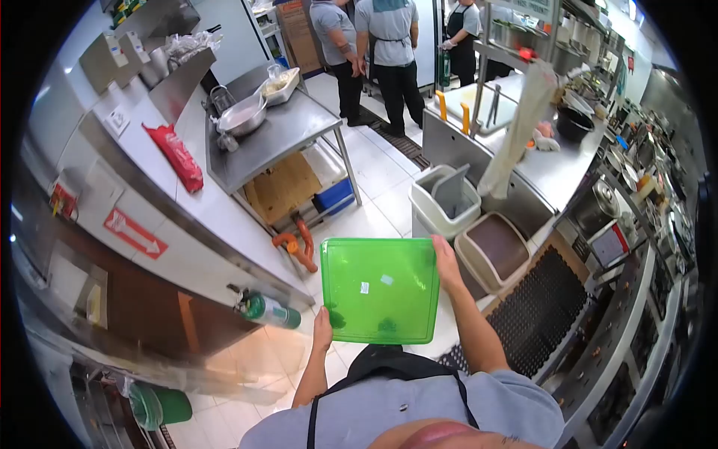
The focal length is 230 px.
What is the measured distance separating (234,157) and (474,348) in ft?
4.63

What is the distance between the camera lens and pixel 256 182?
171.5 centimetres

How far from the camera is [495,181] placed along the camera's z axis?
2.654 ft

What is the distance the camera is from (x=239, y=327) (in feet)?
4.83

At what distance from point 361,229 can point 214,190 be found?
1115 millimetres

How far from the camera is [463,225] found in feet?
3.18

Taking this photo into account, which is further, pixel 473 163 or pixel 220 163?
pixel 220 163

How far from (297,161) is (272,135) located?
1.316 ft

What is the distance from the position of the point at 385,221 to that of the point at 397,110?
42.30 inches

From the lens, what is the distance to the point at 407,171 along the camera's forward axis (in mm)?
1842

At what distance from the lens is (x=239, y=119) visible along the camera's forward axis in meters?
1.11

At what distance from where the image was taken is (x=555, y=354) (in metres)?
0.96

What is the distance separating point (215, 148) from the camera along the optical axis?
1.17 meters

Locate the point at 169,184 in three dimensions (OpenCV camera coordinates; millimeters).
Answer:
(-563, -132, 479)

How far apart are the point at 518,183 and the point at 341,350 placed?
1281mm

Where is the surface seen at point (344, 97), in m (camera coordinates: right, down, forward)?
(-0.191, -1.340, 2.041)

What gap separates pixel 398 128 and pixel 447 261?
1.95 metres

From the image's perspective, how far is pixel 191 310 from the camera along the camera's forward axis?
5.128 feet

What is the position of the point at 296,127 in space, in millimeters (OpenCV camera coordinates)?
(-368, -571, 1144)
